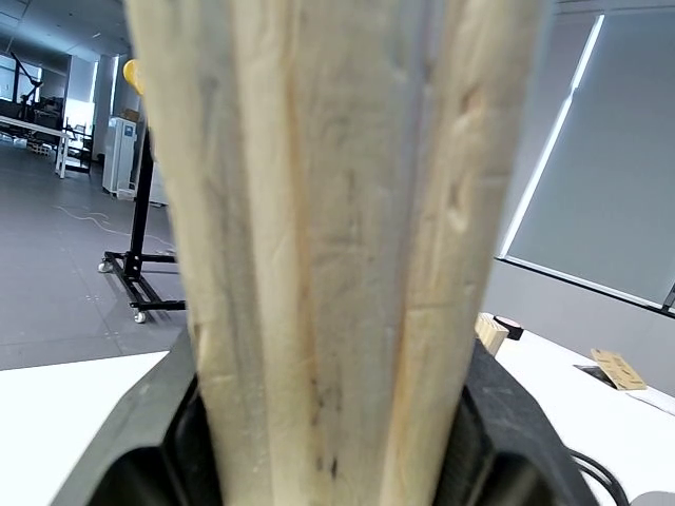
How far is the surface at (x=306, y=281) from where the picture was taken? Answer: about 5.1 cm
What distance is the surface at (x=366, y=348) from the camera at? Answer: about 5.5 cm
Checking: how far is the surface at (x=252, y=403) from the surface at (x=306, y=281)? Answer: about 2.6 cm
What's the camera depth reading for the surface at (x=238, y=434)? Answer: about 6.1 cm
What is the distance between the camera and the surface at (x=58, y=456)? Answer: about 29.1 cm
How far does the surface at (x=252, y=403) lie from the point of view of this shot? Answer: about 5.9 cm
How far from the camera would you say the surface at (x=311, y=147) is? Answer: about 4.4 cm
